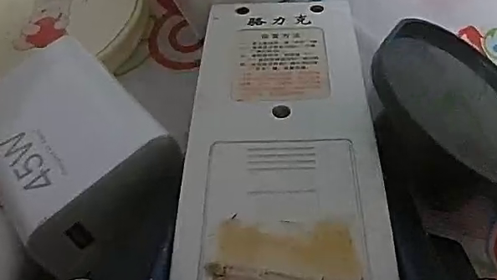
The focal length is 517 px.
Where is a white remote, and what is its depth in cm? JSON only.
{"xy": [279, 202], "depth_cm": 10.3}
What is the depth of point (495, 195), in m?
0.12
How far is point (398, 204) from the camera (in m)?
0.10
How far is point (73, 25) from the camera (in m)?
0.18
